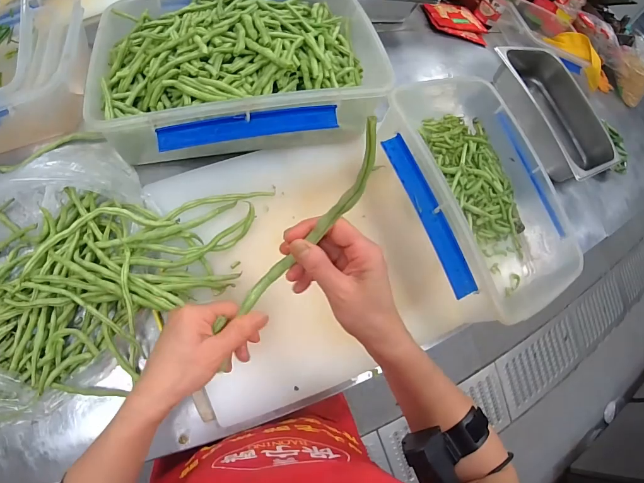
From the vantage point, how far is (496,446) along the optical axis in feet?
1.040

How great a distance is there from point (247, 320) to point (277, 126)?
272 mm

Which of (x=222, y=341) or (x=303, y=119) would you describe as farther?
(x=303, y=119)

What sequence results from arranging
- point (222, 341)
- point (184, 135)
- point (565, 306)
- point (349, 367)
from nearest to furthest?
point (222, 341), point (184, 135), point (349, 367), point (565, 306)

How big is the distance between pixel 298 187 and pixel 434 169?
198 mm

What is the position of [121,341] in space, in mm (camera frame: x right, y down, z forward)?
(-261, 131, 448)

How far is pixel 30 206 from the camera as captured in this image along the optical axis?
46.8 cm

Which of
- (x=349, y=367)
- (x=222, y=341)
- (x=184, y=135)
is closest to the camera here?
(x=222, y=341)

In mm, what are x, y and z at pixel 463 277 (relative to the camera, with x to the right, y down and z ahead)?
(188, 45, 486)

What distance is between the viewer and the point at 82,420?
40.8 cm

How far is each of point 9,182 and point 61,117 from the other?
0.462ft

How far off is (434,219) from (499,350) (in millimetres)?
1353

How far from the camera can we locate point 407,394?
31.6 cm

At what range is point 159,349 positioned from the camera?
0.284 m

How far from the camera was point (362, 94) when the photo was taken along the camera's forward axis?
476 mm

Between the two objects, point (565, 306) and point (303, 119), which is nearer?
point (303, 119)

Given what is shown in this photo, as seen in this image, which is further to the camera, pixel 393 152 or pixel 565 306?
pixel 565 306

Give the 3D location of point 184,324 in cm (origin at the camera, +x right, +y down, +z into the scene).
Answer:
(-10.9, 6.6, 29.2)

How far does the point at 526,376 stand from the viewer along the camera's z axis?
1539 mm

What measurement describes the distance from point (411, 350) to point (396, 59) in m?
0.631

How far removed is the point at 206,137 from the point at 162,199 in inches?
4.36

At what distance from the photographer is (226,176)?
542mm

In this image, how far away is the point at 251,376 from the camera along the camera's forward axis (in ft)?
1.519
